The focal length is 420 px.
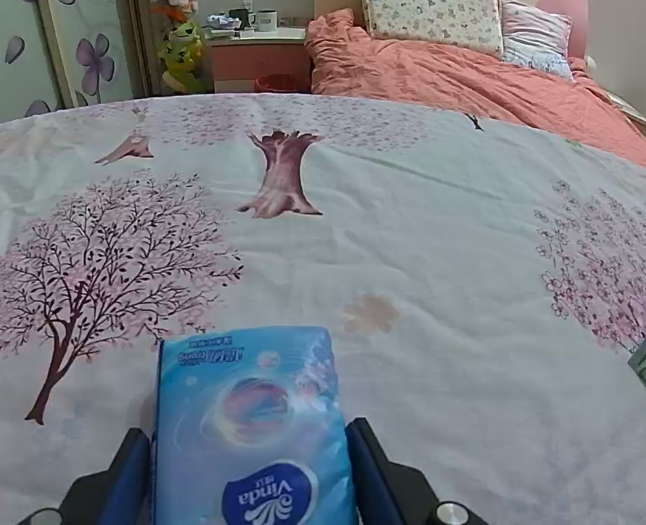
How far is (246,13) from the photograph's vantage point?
5.701 ft

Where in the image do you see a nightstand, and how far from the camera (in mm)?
[257, 46], 1636 mm

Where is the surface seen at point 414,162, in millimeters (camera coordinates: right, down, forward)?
(58, -63, 257)

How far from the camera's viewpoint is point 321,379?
114 mm

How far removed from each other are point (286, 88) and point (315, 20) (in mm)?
470

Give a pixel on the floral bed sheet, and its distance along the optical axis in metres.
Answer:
[422,246], 0.195 metres

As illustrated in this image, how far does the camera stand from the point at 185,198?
0.21 meters

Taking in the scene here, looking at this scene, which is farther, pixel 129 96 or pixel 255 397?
pixel 129 96

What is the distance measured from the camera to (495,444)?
12.4 cm

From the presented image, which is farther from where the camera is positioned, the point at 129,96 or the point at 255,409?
the point at 129,96

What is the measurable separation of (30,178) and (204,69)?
184.8cm

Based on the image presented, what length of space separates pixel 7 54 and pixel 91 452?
132.0 cm

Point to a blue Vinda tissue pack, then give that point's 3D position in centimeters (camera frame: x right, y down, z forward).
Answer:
(253, 459), at (-1.6, 4.8, 9.4)

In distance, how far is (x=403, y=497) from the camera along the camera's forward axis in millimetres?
80

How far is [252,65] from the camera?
1693 millimetres

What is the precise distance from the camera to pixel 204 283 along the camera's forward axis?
0.17 m

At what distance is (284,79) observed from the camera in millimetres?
1695

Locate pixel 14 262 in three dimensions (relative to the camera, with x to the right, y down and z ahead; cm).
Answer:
(-14.7, -0.6, 16.6)

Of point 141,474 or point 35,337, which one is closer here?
point 141,474

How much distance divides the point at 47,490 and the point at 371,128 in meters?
0.28
